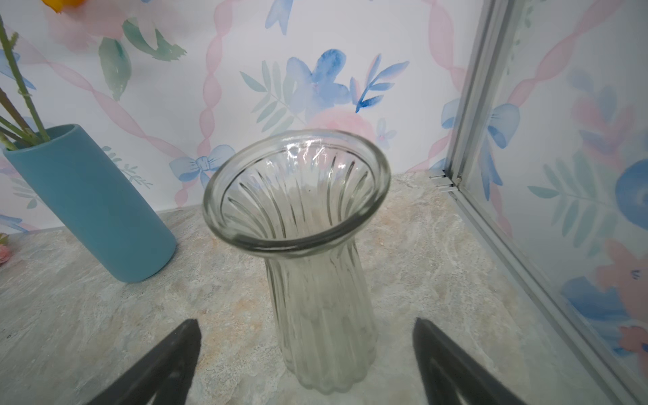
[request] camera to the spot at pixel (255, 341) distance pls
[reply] It's 0.272 m away.
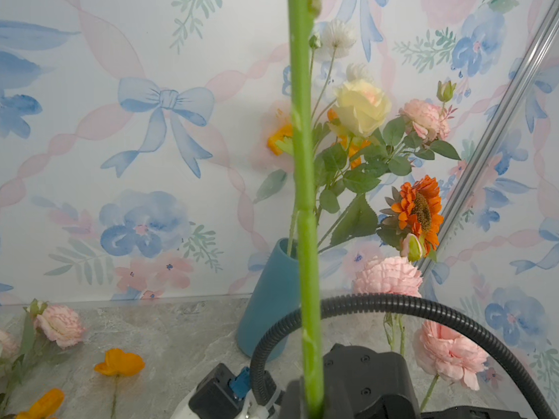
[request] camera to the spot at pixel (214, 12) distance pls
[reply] It's 0.531 m away.
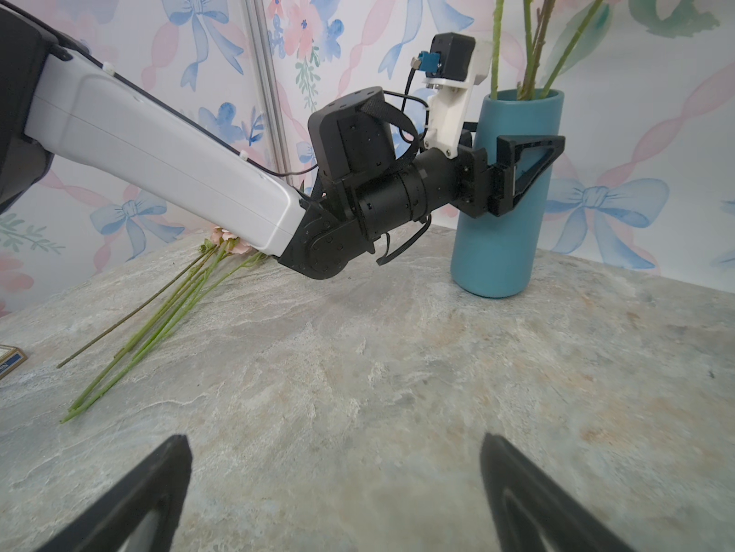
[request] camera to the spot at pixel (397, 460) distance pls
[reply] It's 0.260 m away.
